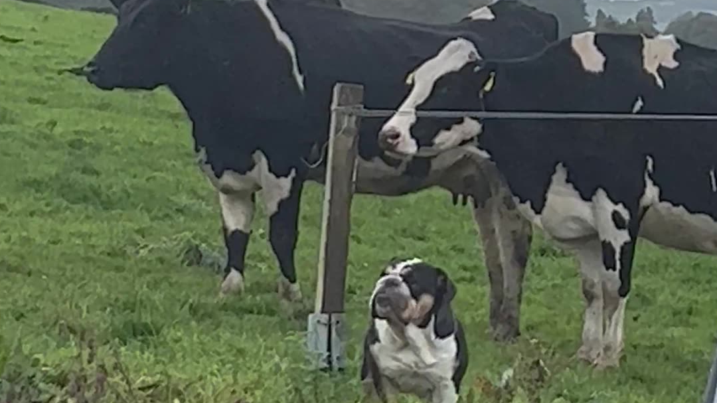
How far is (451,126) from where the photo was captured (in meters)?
9.19

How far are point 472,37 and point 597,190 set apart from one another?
2021mm

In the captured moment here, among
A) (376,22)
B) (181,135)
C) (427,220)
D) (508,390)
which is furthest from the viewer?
(181,135)

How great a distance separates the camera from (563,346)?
31.2ft

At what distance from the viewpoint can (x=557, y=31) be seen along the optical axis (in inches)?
451

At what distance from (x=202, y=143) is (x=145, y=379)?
16.7 ft

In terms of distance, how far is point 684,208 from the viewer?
9.20 meters

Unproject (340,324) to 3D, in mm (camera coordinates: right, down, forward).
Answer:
(-70, 472, 6360)

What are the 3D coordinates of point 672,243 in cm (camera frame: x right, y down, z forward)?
(180, 24, 955)

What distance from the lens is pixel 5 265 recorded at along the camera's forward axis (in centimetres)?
987

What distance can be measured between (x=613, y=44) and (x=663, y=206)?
97 centimetres

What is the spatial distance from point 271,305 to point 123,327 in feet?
6.92

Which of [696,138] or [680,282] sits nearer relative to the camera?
[696,138]

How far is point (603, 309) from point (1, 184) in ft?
19.1

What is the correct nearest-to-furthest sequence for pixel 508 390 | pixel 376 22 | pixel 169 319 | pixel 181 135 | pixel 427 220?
1. pixel 508 390
2. pixel 169 319
3. pixel 376 22
4. pixel 427 220
5. pixel 181 135

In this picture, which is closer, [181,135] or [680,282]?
[680,282]

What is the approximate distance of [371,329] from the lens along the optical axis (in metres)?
6.02

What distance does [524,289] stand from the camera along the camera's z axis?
11.8 m

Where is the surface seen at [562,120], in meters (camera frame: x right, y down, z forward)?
(1.14, -0.45, 9.30)

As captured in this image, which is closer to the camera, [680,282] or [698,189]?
[698,189]

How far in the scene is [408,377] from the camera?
591cm

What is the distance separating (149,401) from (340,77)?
5.41 m

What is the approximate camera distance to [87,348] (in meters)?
5.36
